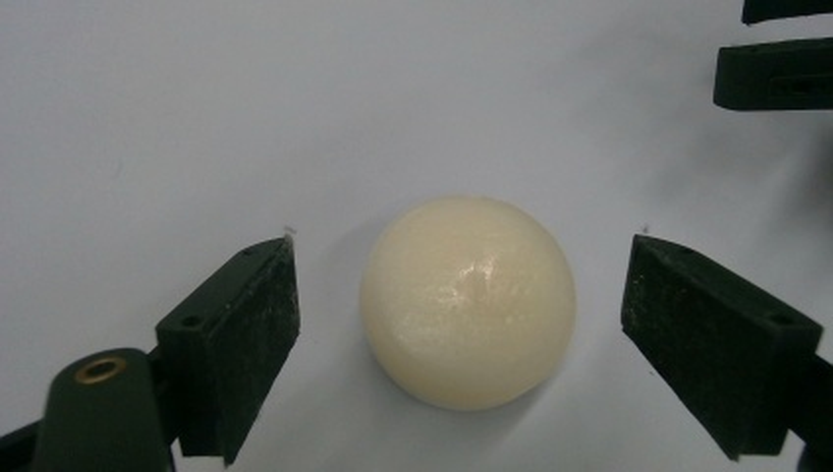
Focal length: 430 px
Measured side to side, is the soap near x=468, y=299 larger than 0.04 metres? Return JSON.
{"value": true}
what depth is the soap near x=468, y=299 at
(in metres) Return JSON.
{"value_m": 0.120}
